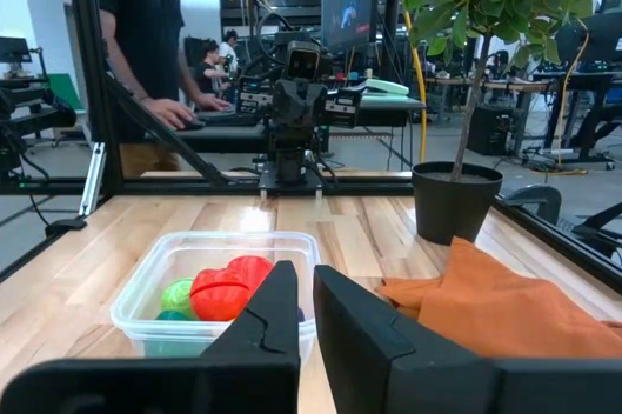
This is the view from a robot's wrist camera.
### What's the straight-line gap from fingertip to the toy tomato located at (220, 292), in m? Roughly is fine.
It measures 0.22 m.

### Where's the light green toy located at (175, 298) relative to you, gripper frame, all three ways, in m? Roughly is fine.
The move is 0.09 m to the left, 0.14 m down and 0.21 m forward.

